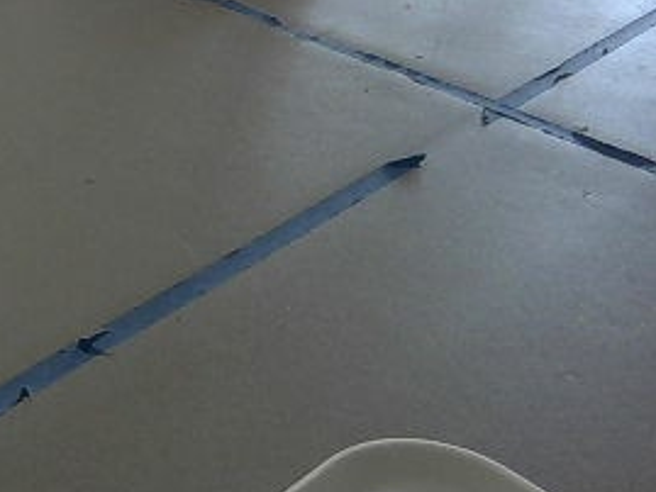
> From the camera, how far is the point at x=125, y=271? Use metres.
0.39 metres
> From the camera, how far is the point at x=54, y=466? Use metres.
0.30 metres
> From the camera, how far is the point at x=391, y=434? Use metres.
0.34 metres
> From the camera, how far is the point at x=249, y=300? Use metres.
0.38 metres
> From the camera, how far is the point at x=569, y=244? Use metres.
0.44 metres
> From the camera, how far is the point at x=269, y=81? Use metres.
0.54 metres
